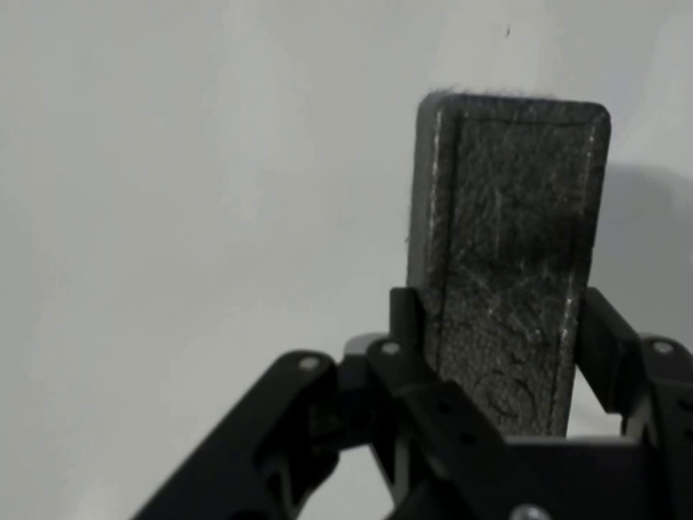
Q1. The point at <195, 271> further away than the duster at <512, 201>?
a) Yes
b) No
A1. a

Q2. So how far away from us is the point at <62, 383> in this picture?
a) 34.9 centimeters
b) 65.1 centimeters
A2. a

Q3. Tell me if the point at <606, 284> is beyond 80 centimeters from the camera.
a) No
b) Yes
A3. a

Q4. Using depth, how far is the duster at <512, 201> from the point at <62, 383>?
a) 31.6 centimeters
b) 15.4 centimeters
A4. a

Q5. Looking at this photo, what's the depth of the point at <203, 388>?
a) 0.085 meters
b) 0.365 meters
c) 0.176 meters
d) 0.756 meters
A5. b

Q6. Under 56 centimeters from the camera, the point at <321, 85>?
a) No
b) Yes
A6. b

